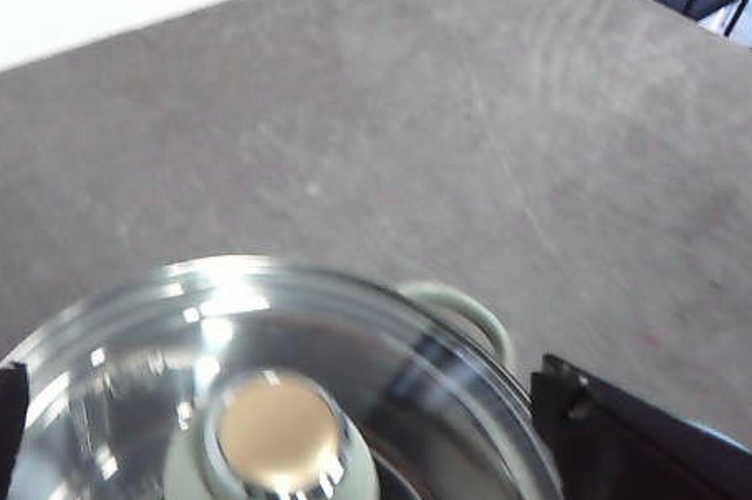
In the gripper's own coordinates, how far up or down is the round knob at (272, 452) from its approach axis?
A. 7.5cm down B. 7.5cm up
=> A
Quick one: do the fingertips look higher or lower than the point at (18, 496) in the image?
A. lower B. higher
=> B
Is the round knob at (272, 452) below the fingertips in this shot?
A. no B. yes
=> B
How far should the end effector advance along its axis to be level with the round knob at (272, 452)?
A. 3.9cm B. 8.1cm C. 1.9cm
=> B
